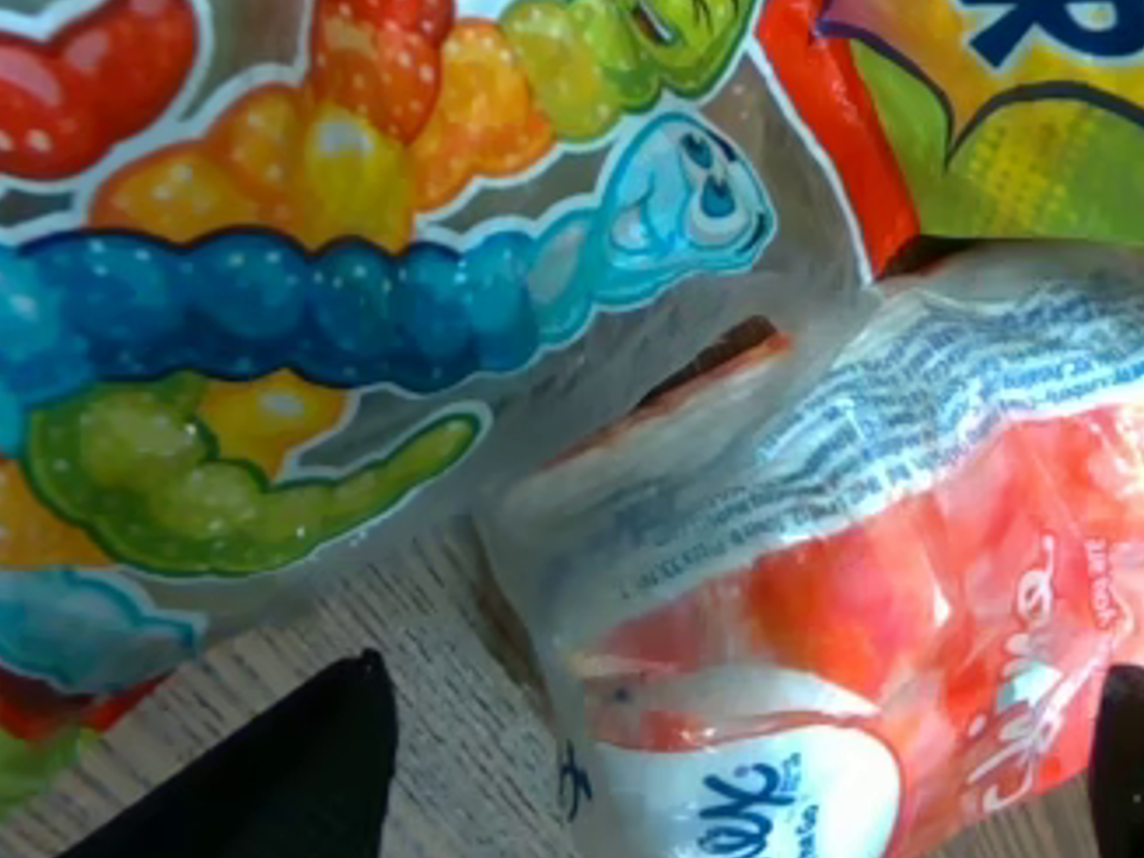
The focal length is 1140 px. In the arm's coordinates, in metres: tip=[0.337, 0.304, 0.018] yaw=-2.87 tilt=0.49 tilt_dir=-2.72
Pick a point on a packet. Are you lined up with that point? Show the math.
Packet: pixel (841, 569)
Going straight down, the gripper lands at: (739, 717)
Error right in the picture ≈ 0.006 m
Error up in the picture ≈ 0.016 m
Picture right, in the arm's axes = (cos(yaw), sin(yaw)) = (cos(-2.87), sin(-2.87)) = (-0.963, -0.268)
Picture up, in the arm's axes = (-sin(yaw), cos(yaw)) = (0.268, -0.963)
Move = error right × picture right + error up × picture up = 0.006 × (-0.963, -0.268) + 0.016 × (0.268, -0.963) = (-0.001, -0.017) m
Target = tip + move = (0.337, 0.304) + (-0.001, -0.017) = (0.336, 0.287) m
Distance to move = √((-0.001)² + (-0.017)²) = 0.017 m
Lined up (within 0.02 m)? 0.017 < 0.02, so yes
